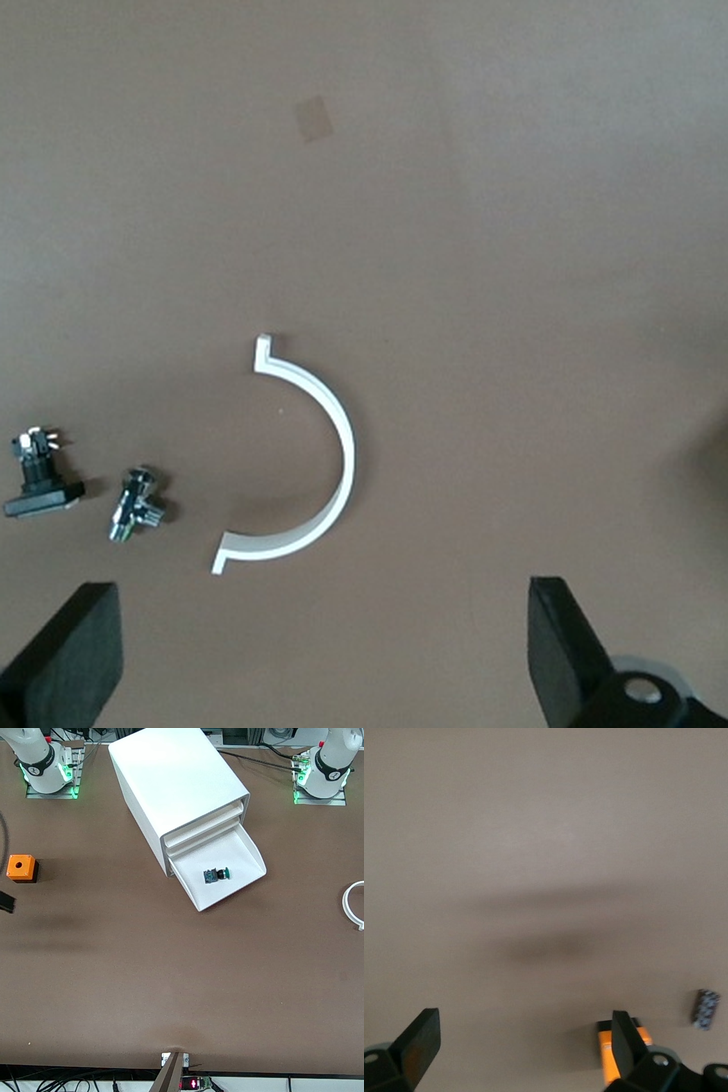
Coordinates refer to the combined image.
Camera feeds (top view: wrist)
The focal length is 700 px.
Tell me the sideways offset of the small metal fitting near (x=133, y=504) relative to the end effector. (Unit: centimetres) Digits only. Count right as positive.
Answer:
-18.0
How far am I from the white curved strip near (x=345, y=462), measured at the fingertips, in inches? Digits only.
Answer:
15.1
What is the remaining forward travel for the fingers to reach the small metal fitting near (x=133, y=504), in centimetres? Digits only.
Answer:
37.7
